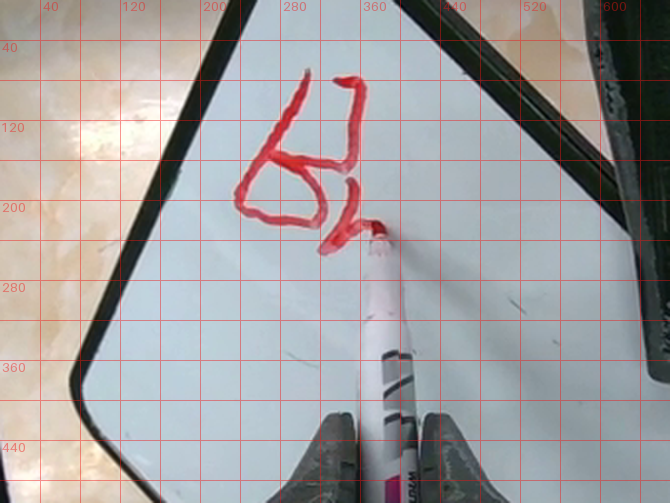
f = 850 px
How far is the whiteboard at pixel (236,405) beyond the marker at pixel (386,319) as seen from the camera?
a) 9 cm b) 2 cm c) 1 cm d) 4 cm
a)

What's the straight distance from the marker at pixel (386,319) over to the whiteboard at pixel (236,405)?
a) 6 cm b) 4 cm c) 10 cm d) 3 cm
c)

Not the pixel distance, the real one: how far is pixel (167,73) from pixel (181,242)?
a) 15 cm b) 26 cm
a)

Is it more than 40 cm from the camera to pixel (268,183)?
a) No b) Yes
a)

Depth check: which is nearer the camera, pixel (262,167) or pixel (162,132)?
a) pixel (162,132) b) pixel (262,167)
b)

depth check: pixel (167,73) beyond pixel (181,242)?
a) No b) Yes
b)

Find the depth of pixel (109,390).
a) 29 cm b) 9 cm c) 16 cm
a)

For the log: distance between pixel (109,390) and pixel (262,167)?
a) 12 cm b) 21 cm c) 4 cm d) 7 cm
a)

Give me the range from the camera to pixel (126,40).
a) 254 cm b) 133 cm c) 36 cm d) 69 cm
c)

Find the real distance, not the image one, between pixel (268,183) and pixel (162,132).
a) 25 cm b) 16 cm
b)

